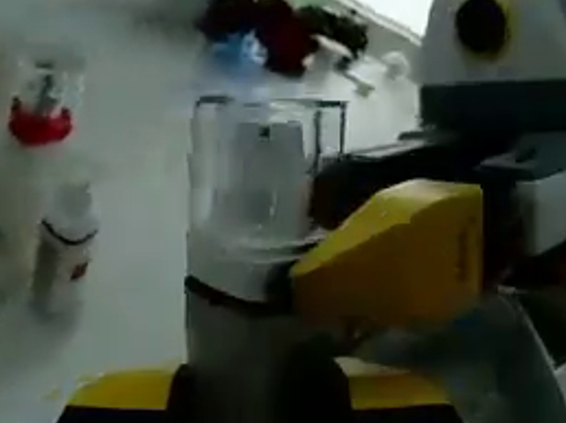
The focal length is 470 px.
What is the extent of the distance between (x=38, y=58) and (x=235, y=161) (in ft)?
0.649

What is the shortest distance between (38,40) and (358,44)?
3.874 ft

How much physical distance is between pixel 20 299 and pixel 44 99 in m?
0.145

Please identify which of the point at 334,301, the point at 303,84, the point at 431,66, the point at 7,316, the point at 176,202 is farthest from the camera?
the point at 303,84

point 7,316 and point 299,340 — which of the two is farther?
point 7,316

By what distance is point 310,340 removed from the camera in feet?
0.318

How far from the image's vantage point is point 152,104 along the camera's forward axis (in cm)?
60.4

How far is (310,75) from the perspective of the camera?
110.4 centimetres

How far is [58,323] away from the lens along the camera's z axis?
0.286m

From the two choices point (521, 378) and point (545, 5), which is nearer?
point (545, 5)

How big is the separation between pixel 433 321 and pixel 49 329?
26.9 cm

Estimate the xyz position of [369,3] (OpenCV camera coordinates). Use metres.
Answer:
(0.442, -1.010, 2.098)

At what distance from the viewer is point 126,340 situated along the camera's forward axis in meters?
0.305

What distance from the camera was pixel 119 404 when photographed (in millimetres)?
86

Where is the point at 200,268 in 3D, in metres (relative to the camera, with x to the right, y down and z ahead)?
(-0.016, 0.011, 0.091)

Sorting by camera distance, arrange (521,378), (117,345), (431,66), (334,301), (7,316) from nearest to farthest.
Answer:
(334,301) < (431,66) < (521,378) < (7,316) < (117,345)

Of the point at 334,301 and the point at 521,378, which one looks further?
the point at 521,378

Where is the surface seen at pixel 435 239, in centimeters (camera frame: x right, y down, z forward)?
(3.0, 0.6, 8.9)

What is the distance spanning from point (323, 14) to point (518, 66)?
57.27 inches

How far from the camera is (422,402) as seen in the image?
0.088 m

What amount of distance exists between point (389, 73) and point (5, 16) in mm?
1387

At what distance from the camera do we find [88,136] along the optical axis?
475 mm

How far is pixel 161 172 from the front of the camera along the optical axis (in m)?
0.488
